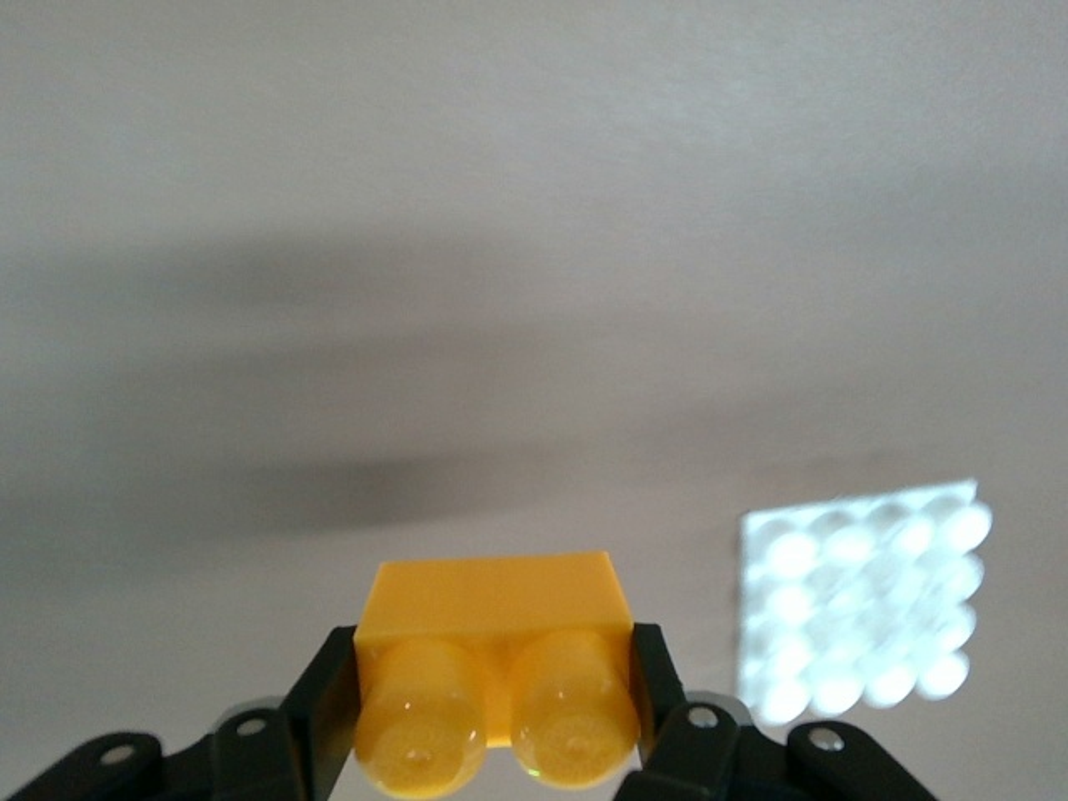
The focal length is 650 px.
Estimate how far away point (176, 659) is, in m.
0.33
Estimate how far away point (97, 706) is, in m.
0.34
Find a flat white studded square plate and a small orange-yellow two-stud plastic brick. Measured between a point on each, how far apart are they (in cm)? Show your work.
Flat white studded square plate: at (860, 603), depth ≈ 35.5 cm
Small orange-yellow two-stud plastic brick: at (494, 683), depth ≈ 14.5 cm
Difference in the image plane ≈ 19.3 cm
Depth difference = 35.5 - 14.5 = 21.0 cm
Distance = sqrt(difference in the image plane^2 + depth difference^2) = sqrt(19.3^2 + 21.0^2) = 28.5 cm
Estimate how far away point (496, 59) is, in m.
0.26
